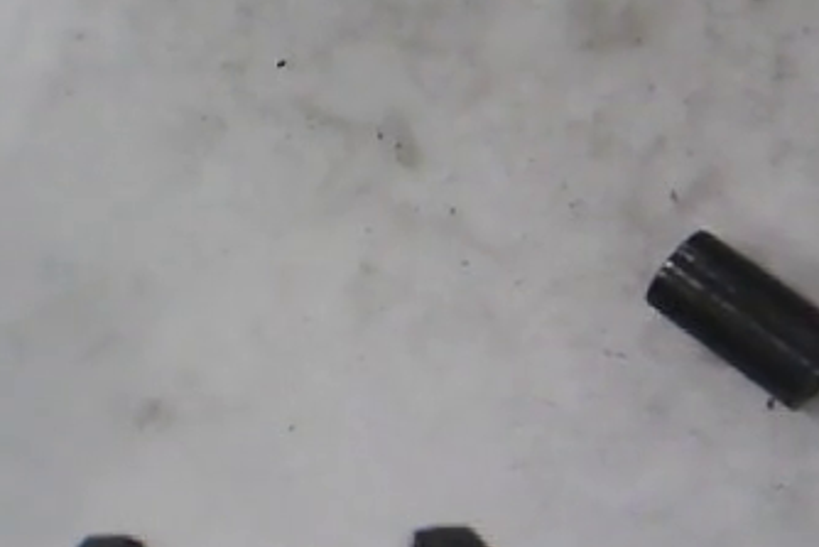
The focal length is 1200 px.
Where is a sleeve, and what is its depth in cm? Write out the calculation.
Pixel: (749, 320)
Edge pixels: (721, 356), (779, 280)
Size in pixels = √((779 - 721)² + (356 - 280)²) = 96 px
Real size ≈ 1.7 cm
Distance = focal length × real size / size in pixels = 1200 × 1.7 / 96 = 21.2 cm
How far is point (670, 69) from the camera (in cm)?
24.7
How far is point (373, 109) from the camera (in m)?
0.28
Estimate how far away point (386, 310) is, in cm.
26.9
